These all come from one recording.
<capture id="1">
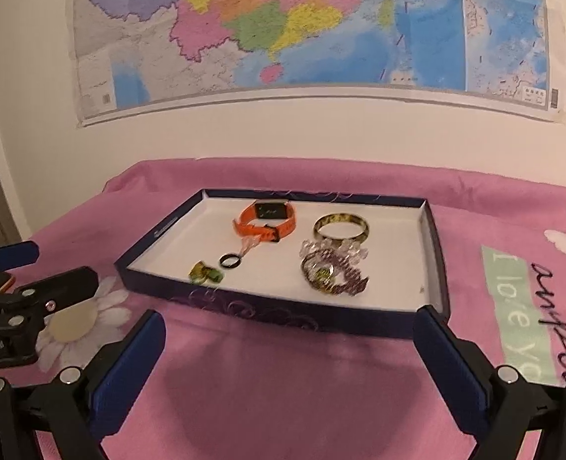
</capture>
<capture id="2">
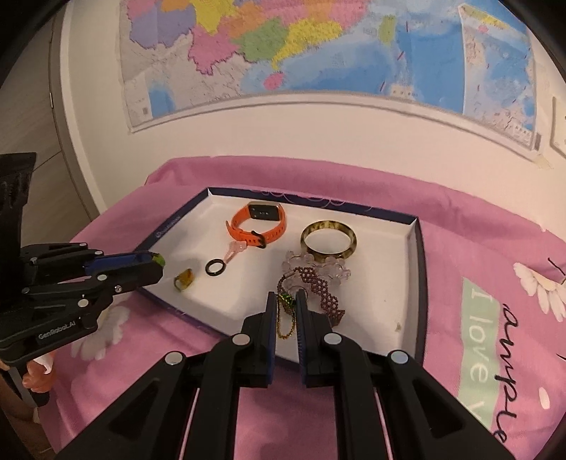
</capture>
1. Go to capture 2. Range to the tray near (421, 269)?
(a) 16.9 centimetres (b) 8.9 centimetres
(a)
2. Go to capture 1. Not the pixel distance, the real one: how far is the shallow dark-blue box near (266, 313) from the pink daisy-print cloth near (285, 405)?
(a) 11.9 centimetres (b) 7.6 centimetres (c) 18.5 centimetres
(b)
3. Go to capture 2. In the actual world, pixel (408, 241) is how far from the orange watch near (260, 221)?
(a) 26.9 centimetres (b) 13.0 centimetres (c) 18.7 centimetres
(c)
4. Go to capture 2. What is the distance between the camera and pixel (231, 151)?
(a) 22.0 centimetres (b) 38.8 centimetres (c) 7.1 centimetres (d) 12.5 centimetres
(b)
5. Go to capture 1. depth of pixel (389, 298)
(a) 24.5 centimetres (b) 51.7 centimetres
(a)
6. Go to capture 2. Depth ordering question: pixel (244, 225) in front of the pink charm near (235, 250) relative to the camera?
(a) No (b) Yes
(a)
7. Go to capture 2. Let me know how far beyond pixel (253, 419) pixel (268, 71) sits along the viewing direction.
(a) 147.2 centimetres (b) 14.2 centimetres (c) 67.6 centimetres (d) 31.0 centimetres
(b)
